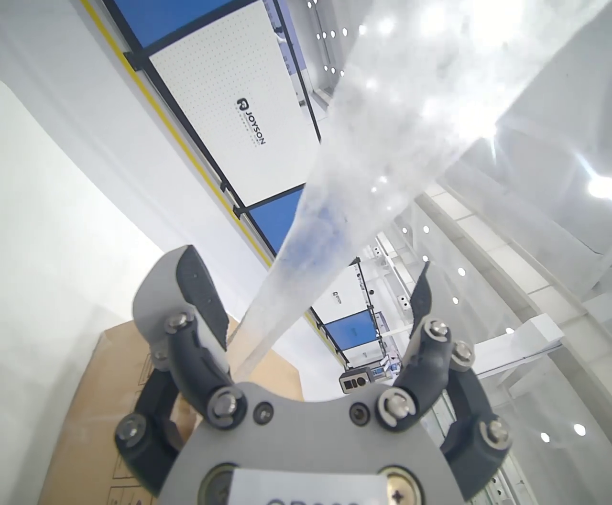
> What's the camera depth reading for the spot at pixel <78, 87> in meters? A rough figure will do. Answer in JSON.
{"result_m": 1.1}
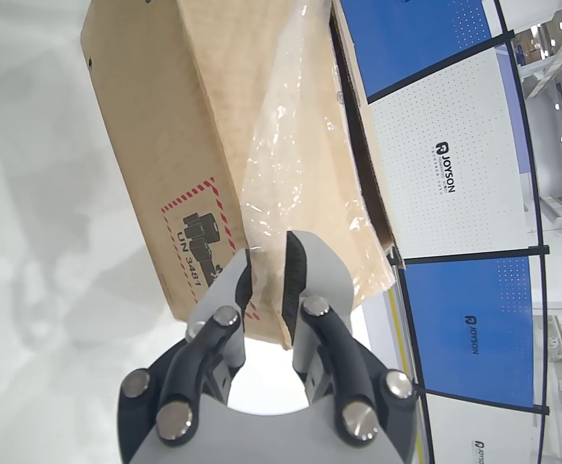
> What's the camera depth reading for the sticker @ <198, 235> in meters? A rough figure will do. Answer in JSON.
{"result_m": 0.2}
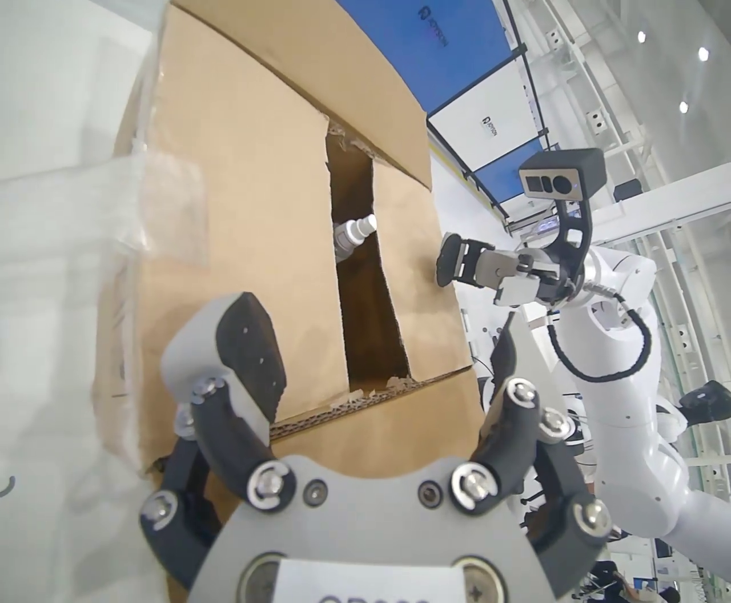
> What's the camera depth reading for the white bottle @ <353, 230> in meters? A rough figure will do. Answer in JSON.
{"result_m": 0.3}
